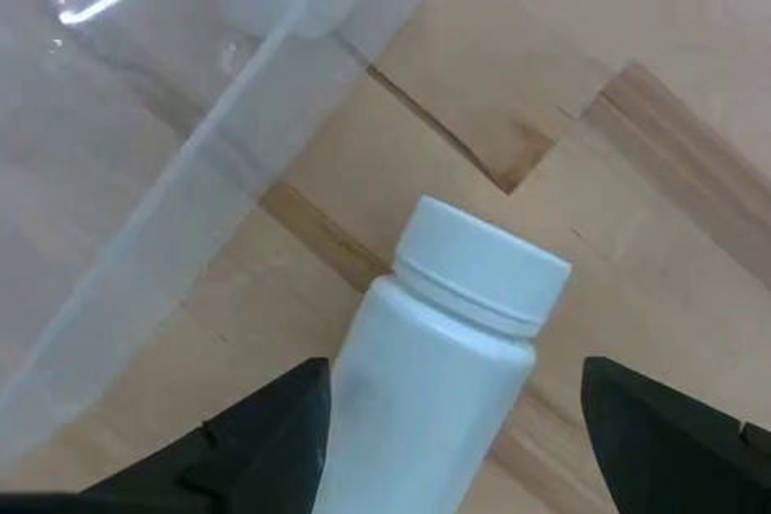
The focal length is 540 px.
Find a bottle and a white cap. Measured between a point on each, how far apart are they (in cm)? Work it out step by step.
Bottle: at (433, 364), depth ≈ 10.5 cm
White cap: at (484, 273), depth ≈ 10.3 cm
Gap across the image ≈ 2.0 cm
Depth gap = 10.5 - 10.3 = 0.2 cm
Total distance = √(gap across the image² + depth gap²) = √(2.0² + 0.2²) = 2.0 cm
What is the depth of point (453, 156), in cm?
13.6
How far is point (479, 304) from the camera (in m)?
0.10
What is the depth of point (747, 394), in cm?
13.8
